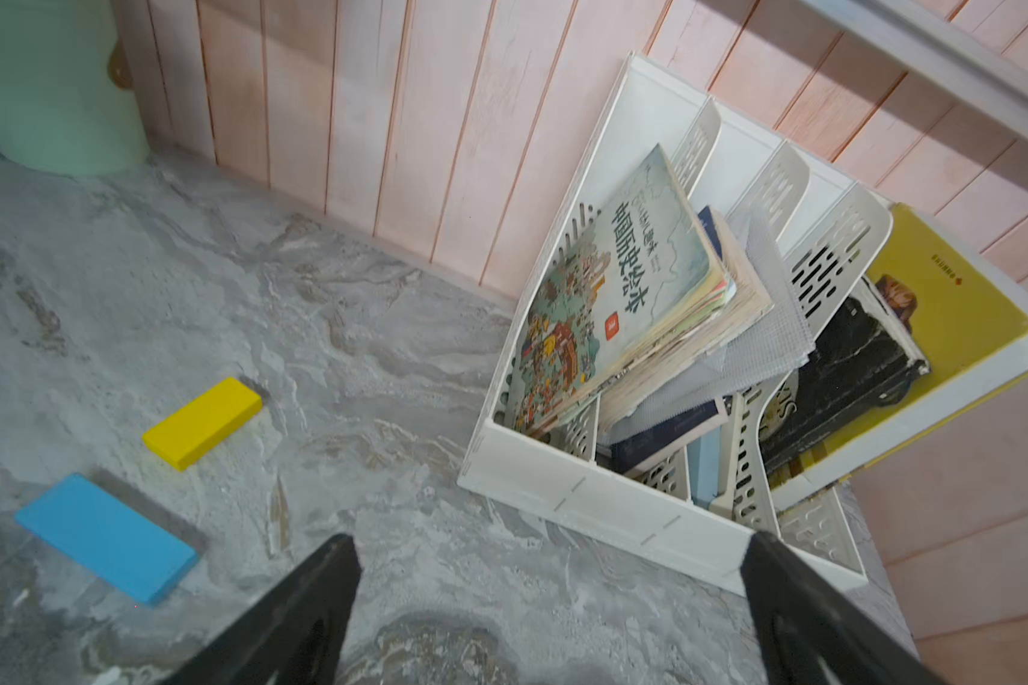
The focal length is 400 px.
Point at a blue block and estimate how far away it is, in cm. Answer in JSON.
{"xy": [82, 521], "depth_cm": 23.3}
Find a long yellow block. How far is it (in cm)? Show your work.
Location: (214, 415)
Endpoints: (189, 403), (219, 442)
Size in the image = √((219 − 189)² + (442 − 403)²) = 49 px
Physical size ≈ 3.6 cm
Depth = focal length × physical size ÷ size in the image = 400 × 3.6 ÷ 49 = 29.4 cm
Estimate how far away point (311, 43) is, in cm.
42.2
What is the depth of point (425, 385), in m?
0.395
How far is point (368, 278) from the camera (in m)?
0.461
